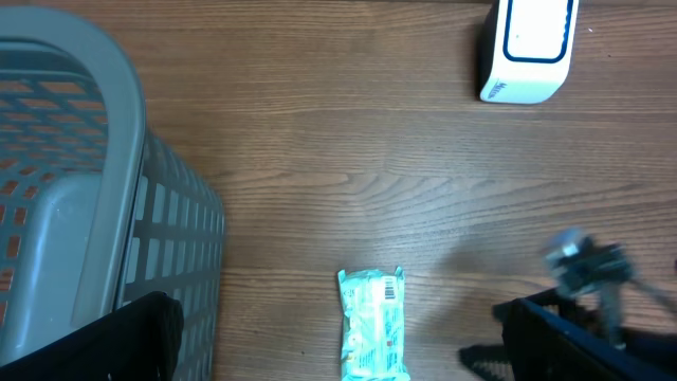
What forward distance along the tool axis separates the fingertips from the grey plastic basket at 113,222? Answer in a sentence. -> Only counting the approach direction, the grey plastic basket at 113,222 is forward of the fingertip plane by 2.3 inches.
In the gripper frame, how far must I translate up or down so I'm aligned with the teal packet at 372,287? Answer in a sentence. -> The gripper's vertical error to the teal packet at 372,287, expressed in its own frame, is 7.8 inches down.
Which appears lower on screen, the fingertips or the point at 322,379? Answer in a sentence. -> In the photo, the point at 322,379 appears lower than the fingertips.
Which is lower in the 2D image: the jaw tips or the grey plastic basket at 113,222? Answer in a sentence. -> The jaw tips are lower in the 2D image.
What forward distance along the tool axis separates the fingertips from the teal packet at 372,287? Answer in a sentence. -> Counting only the direction the gripper points, the teal packet at 372,287 is ahead of the jaw tips by 9.3 inches.
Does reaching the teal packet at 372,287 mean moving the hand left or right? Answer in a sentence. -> Aligning the TCP with the teal packet at 372,287 requires a shift to the right.
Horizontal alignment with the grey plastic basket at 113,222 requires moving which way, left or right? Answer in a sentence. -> With respect to the fingers, the grey plastic basket at 113,222 is located on the left.
